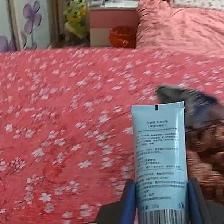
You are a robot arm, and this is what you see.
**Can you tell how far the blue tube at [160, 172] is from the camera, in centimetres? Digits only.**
11.0

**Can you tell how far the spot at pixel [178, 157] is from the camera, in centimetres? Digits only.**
11.5

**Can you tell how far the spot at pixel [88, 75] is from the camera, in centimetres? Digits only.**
34.3

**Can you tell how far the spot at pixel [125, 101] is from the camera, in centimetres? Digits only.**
28.9

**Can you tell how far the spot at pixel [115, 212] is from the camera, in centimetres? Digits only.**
8.4

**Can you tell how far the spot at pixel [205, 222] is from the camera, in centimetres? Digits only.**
7.0

